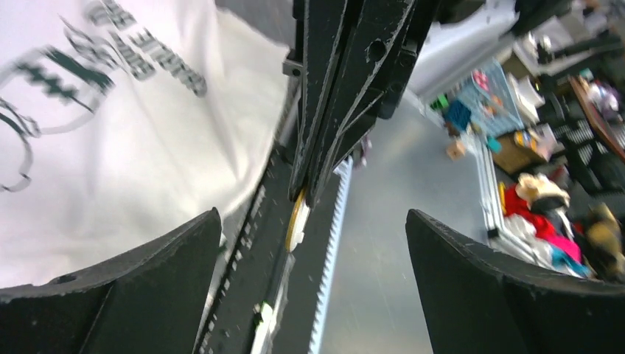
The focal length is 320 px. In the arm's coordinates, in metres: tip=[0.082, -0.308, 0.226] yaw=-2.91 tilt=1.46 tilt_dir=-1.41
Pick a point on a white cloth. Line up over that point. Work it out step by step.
White cloth: at (144, 80)
Where the gripper would land: (191, 299)
Error right in the image ≈ -0.103 m
Error up in the image ≈ 0.229 m
Image right, in the arm's axes = (cos(yaw), sin(yaw)) = (cos(-2.91), sin(-2.91)) = (-0.973, -0.230)
Image up, in the arm's axes = (-sin(yaw), cos(yaw)) = (0.230, -0.973)
Move = error right × image right + error up × image up = -0.103 × (-0.973, -0.230) + 0.229 × (0.230, -0.973) = (0.153, -0.199) m
Target = tip + move = (0.082, -0.308) + (0.153, -0.199) = (0.235, -0.507) m
Length of the move = √(0.153² + (-0.199)²) = 0.251 m
Lined up to begin with (within 0.02 m)? 0.251 ≥ 0.02, so no
